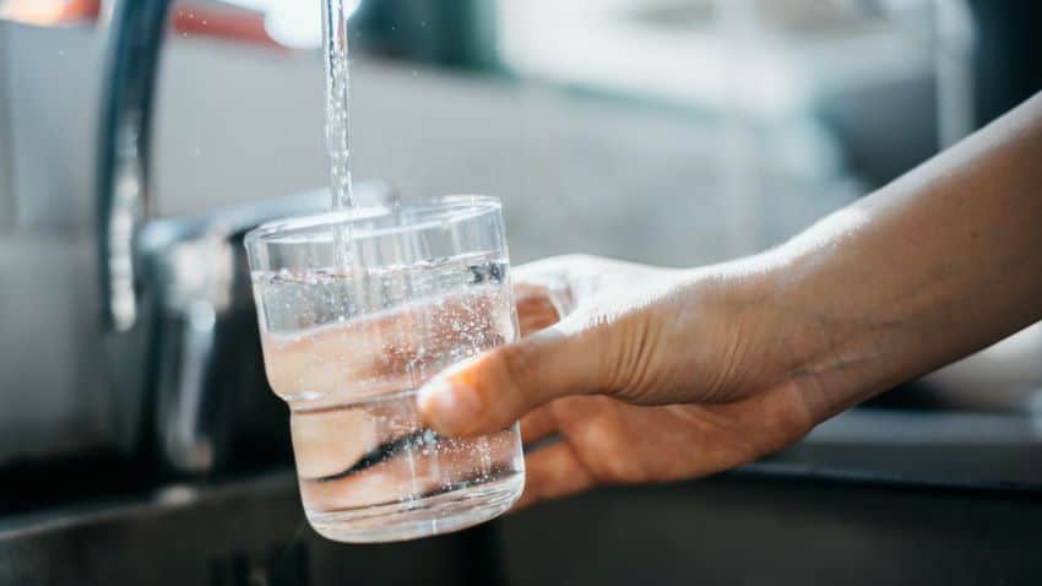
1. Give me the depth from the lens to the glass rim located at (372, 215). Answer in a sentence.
It's about 49.4 centimeters away.
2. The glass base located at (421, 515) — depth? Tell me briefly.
Around 50.0 centimeters.
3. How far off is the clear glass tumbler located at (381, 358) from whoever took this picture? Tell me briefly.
Roughly 49.5 centimeters from the viewpoint.
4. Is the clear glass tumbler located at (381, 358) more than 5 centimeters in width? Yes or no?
Yes
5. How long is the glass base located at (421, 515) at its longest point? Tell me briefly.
6.1 centimeters end to end.
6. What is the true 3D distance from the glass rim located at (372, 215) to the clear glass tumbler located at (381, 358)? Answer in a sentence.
That's roughly 4.2 centimeters.
